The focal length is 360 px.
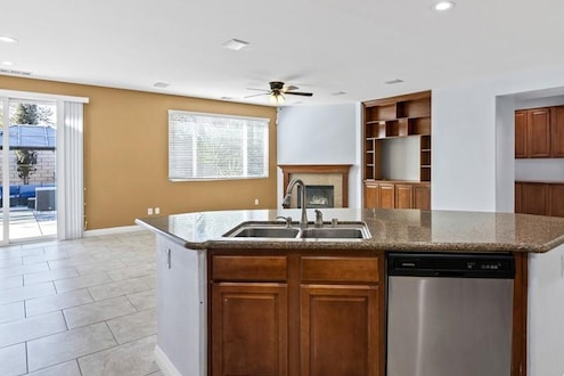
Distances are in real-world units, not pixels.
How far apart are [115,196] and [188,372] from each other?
5334mm

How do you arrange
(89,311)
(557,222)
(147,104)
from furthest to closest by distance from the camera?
(147,104), (89,311), (557,222)

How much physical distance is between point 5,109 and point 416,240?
6375 mm

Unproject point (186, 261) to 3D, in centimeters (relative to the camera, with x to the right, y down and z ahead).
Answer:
(-50, 38, 192)

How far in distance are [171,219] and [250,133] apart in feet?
19.4

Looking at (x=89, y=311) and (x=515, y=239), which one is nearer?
(x=515, y=239)

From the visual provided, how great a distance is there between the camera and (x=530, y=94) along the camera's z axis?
5.45m

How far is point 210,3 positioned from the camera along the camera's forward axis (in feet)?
10.2

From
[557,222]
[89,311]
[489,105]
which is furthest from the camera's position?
[489,105]

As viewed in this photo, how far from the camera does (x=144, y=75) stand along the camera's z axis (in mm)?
5623

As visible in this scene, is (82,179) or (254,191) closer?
(82,179)

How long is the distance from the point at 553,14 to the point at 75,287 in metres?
5.28

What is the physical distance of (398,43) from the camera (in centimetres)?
407

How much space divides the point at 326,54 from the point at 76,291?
3.82 m

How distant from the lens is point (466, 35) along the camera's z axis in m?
3.78

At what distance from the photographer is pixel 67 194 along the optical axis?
6063mm

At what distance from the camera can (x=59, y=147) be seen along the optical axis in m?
5.98

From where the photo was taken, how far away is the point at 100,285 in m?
3.85

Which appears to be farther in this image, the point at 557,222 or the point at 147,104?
the point at 147,104

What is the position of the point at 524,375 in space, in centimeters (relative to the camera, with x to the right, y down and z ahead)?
(117, 90, 172)

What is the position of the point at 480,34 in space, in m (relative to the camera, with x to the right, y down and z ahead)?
(2.09, -1.61, 3.75)

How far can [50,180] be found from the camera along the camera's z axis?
609 cm

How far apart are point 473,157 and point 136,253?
17.9 ft
